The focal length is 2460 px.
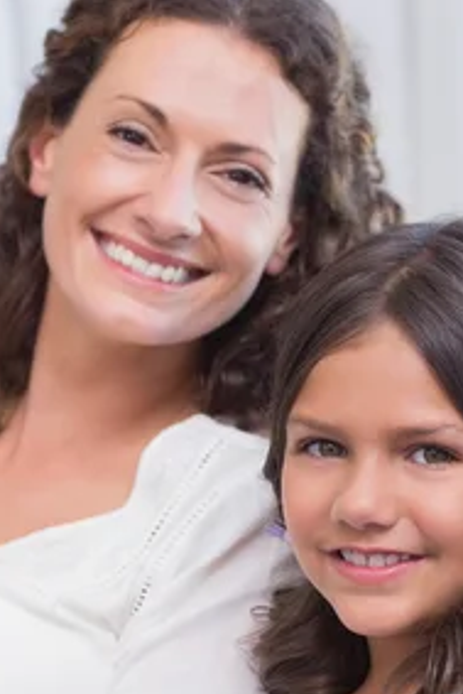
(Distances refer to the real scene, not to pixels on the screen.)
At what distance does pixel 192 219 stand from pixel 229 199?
0.04 m

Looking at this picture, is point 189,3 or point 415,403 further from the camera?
point 189,3

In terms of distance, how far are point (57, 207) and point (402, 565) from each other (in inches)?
19.0

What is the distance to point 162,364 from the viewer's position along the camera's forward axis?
185cm

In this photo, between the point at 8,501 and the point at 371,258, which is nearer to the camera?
the point at 371,258

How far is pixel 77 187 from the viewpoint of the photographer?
5.96 feet

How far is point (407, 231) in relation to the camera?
5.19ft

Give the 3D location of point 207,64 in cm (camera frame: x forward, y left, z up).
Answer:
(178, 2, 20)

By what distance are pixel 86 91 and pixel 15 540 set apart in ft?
1.16

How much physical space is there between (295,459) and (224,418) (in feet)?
0.86

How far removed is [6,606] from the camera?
67.3 inches

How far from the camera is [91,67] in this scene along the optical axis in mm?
1896

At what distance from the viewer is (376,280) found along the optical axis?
1.54 metres

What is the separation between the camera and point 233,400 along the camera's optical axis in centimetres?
182

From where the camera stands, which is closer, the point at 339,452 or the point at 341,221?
the point at 339,452

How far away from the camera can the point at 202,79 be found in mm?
1772

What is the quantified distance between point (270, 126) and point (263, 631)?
373mm

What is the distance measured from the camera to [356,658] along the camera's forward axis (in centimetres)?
163

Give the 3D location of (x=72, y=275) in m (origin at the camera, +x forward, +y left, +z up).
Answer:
(1.81, 0.12, 0.05)

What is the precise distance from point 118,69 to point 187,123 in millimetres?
95

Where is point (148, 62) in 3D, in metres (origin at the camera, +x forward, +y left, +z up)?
(1.80, 0.06, 0.21)
